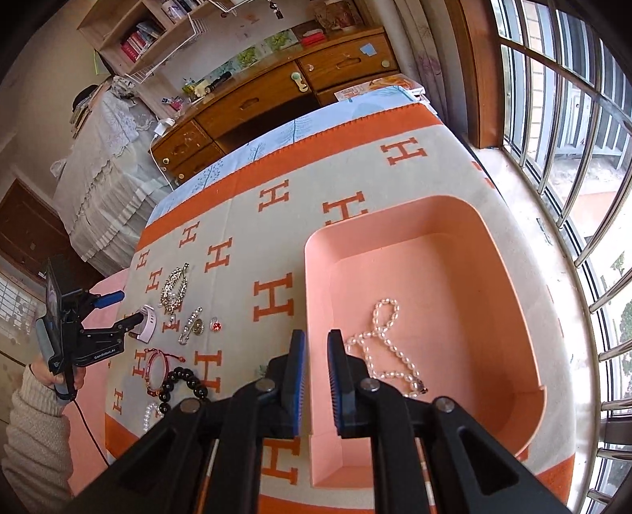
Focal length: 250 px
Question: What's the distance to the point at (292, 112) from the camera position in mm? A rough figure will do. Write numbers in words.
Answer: eight hundred eighty-seven millimetres

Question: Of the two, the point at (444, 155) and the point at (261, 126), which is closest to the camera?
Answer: the point at (444, 155)

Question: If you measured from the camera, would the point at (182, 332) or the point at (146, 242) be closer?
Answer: the point at (182, 332)

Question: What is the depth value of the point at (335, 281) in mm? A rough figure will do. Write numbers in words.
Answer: two hundred six millimetres

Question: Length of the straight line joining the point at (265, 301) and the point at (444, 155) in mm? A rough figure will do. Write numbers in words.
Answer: two hundred fifty-one millimetres

